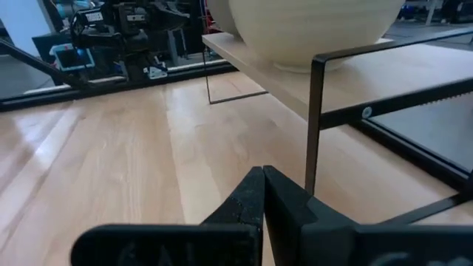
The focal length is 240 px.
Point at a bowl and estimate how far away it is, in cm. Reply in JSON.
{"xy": [294, 29], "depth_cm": 16.9}
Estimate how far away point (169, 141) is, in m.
0.42
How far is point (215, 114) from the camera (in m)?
0.51
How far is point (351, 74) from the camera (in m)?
0.20
